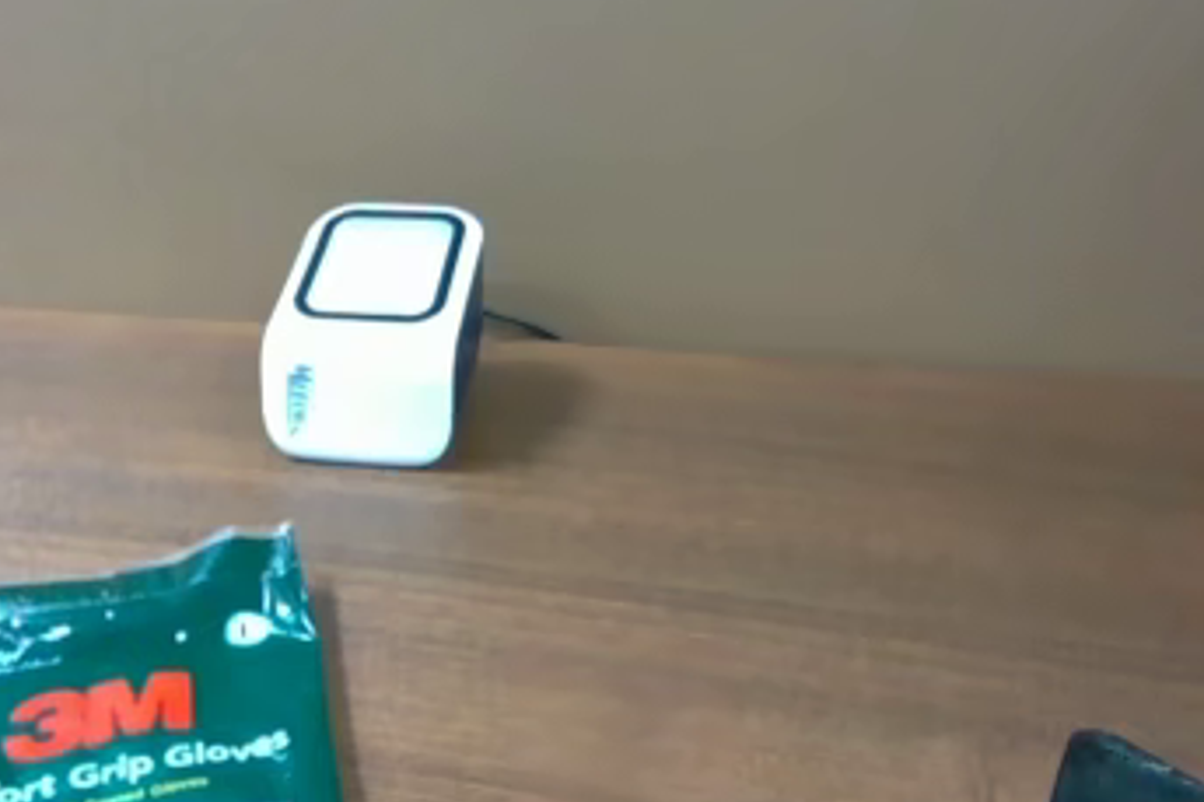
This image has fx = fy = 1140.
Prompt: With two side-by-side cameras at this spot, which would have the smaller pixel offset between views: the scanner or the teal packet @ (x=134, y=779)?
Response: The scanner.

Prompt: Suppose the image is mirrored so that its top and bottom trade places. Is the teal packet @ (x=134, y=779) then on the left or right side?
Response: Left.

Prompt: If a photographer sorted just the teal packet @ (x=134, y=779) and the scanner into near and far layers, would the teal packet @ (x=134, y=779) go in the background or the foreground?
Response: The foreground.

Prompt: Which side edge, right or left, would the scanner leave the frame through if it took the shortest horizontal path out?
Response: Left.

Prompt: Turn the picture a quarter turn counterclockwise: would the teal packet @ (x=134, y=779) be below or above the scanner?
Response: Below.

